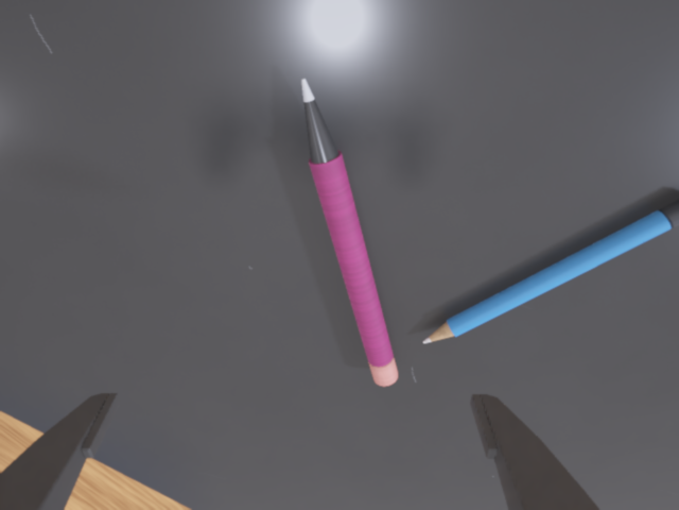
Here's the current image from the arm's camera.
Input: how far between the point at column 658, row 393 and the marker at column 348, row 241
[inches]
Output: 7.9
Input: Taking depth into account, what's the distance between the point at column 633, row 472 and the pen at column 561, row 272? [inches]
Output: 7.3
Input: So which is further, the pen at column 561, row 272 or the point at column 24, row 20?
Output: pen at column 561, row 272
Input: At what distance from the camera does the point at column 318, row 86 appear? [inches]
Output: 6.3
